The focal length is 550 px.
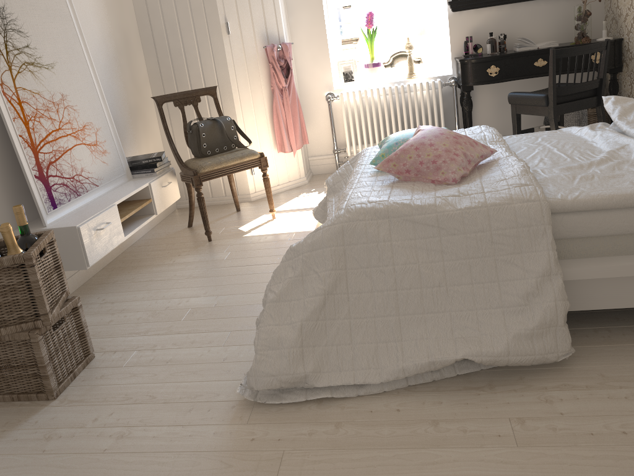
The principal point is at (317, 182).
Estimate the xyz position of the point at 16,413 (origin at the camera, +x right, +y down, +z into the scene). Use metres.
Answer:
(-1.03, 0.79, 1.88)

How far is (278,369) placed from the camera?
1710 millimetres

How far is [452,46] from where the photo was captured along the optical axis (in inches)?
168

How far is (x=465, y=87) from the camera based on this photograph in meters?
4.00

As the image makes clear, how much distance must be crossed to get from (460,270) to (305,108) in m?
2.97

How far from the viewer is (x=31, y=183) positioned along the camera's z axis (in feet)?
8.02

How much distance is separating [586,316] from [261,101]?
275 cm

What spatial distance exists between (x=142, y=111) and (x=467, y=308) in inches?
113

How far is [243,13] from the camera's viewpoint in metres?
3.92

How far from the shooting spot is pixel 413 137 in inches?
87.9

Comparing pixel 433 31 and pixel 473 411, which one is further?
pixel 433 31

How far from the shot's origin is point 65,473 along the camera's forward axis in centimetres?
155

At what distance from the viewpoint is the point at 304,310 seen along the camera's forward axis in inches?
70.5

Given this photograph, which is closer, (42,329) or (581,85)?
(42,329)

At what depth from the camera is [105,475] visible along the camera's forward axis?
60.0 inches

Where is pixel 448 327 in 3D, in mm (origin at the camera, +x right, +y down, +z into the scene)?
(418, 459, 1736)

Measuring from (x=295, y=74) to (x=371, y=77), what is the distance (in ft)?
2.03

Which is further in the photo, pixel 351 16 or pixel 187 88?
pixel 351 16

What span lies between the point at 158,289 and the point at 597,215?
79.2 inches

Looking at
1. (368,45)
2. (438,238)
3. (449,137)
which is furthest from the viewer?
(368,45)

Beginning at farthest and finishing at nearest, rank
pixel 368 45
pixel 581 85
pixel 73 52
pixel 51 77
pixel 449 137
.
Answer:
pixel 368 45 → pixel 581 85 → pixel 73 52 → pixel 51 77 → pixel 449 137

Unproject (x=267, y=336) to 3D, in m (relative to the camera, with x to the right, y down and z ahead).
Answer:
(-0.16, 0.49, 1.76)

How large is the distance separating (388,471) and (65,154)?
7.07 feet
